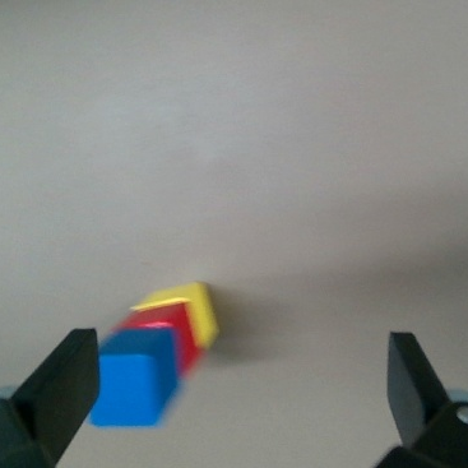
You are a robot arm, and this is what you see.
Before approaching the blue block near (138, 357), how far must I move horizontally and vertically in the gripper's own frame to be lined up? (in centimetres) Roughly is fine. 8 centimetres to the left; 8 centimetres down
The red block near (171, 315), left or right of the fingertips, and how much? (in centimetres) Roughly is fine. 7 centimetres to the left
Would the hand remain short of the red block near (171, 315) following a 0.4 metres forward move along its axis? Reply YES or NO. NO
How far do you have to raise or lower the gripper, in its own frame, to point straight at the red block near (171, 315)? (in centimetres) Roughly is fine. 9 centimetres down
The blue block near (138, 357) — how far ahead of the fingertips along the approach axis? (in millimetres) 151 millimetres
